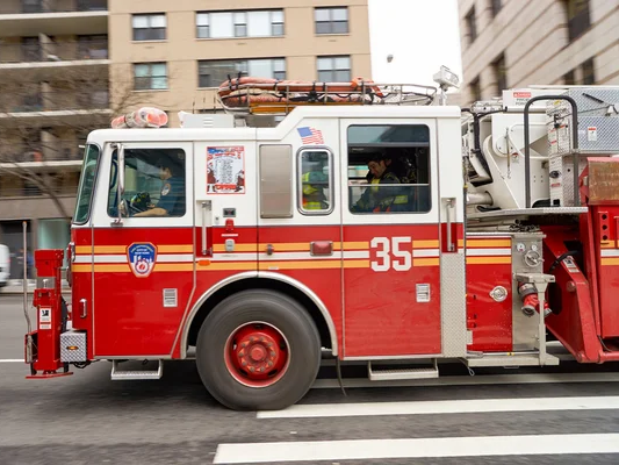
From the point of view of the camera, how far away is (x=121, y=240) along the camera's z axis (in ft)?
16.4

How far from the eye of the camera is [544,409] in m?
5.15

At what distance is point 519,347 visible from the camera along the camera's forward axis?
539cm

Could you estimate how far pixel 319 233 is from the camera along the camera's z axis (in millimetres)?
5097

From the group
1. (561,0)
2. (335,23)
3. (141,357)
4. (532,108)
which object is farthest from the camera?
(335,23)

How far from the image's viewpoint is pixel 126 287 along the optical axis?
500 centimetres

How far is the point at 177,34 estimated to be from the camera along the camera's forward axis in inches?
1154

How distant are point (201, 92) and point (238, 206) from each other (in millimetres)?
25743

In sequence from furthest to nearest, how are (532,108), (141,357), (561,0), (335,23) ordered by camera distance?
(335,23), (561,0), (532,108), (141,357)

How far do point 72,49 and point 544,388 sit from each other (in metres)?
30.0

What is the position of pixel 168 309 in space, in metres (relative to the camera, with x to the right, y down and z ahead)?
(-1.33, 0.73, 5.00)

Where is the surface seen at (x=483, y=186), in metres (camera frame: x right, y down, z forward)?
(2.07, -0.55, 6.38)

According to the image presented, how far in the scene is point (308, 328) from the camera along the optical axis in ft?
16.5

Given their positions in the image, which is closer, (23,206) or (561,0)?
(561,0)

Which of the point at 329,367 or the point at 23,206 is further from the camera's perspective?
the point at 23,206

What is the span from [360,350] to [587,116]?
341 cm

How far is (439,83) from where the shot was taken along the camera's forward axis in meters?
5.69

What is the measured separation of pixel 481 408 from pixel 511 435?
26.3 inches

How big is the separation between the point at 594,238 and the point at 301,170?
310cm

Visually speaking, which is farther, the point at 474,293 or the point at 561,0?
the point at 561,0

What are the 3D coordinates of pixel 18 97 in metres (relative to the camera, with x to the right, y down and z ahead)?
(-13.13, -6.09, 23.67)

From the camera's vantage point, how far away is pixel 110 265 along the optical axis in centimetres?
499

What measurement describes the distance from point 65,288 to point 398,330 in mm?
3356
